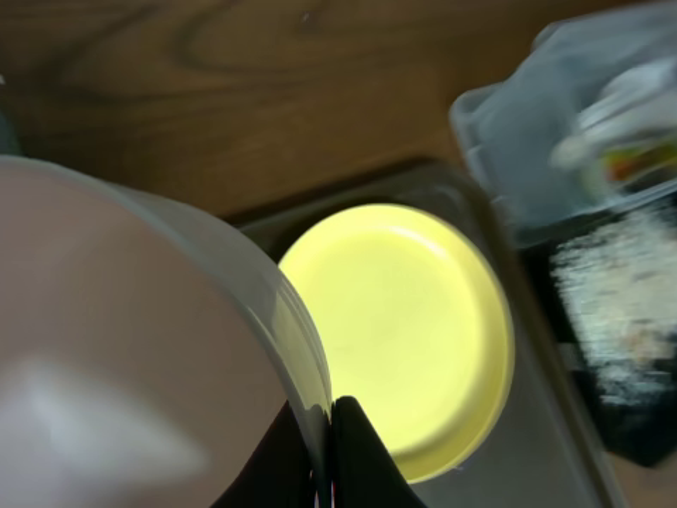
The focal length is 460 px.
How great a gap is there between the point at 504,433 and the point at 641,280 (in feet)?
0.670

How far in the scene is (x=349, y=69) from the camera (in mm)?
371

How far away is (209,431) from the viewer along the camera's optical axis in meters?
0.130

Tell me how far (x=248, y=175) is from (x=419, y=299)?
0.154 metres

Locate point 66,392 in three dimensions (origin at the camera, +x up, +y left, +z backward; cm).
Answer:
(-4.1, 7.9, -13.0)

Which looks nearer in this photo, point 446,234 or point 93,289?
point 93,289

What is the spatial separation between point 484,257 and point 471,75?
0.548 feet

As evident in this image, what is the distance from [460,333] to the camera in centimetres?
34.9

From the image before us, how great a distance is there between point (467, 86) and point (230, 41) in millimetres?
207

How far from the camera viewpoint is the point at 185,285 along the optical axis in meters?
0.124

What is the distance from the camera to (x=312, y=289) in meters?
0.312

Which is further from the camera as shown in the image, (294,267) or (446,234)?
(446,234)

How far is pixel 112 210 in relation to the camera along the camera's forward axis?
118 millimetres

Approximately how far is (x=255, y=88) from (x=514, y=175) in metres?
0.224

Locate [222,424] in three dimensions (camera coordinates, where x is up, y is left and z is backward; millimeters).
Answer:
(-48, 33, -129)

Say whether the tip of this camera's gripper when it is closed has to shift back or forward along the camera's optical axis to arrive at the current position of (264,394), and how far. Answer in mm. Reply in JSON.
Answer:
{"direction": "forward", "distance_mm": 30}

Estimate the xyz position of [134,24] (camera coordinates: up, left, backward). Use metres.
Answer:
(0.162, 0.144, -0.318)

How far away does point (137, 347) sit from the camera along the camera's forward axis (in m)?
0.131

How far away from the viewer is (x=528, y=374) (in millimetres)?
365

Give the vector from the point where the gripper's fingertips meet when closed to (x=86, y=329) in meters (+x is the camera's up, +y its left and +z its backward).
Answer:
(0.012, 0.069, -0.035)

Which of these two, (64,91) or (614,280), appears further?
(614,280)

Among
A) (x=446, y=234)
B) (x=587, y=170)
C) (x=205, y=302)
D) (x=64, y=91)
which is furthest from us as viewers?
(x=587, y=170)

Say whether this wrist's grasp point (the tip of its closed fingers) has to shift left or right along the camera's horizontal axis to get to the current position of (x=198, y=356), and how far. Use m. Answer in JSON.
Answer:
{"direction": "left", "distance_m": 0.036}

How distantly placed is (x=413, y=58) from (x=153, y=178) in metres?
0.241

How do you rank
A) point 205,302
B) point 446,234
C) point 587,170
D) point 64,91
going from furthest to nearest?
point 587,170 > point 446,234 > point 64,91 > point 205,302

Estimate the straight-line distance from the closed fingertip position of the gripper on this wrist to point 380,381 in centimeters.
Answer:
23.5

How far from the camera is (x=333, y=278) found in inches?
12.65
